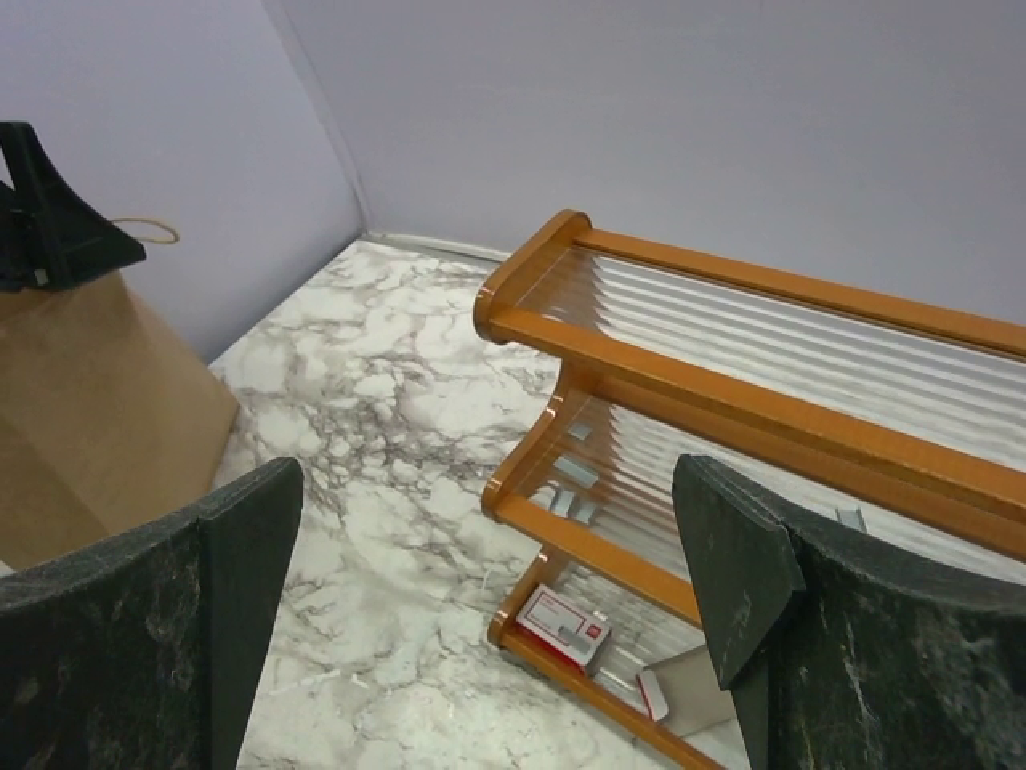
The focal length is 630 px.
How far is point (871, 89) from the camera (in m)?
0.533
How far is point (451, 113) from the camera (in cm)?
79.9
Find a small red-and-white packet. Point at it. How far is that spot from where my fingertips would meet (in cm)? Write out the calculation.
Where the fingertips would meet: at (487, 465), depth ~ 14.9 cm
Small red-and-white packet: at (565, 626), depth ~ 49.6 cm
Ahead = object depth - fingertip depth = 49.6 - 14.9 = 34.7 cm
Right of the fingertips ~ 4.5 cm
Down from the fingertips ~ 16.9 cm
Straight-line distance = sqrt(ahead**2 + right**2 + down**2) = sqrt(34.7**2 + 4.5**2 + 16.9**2) = 38.9 cm
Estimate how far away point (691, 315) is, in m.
0.331
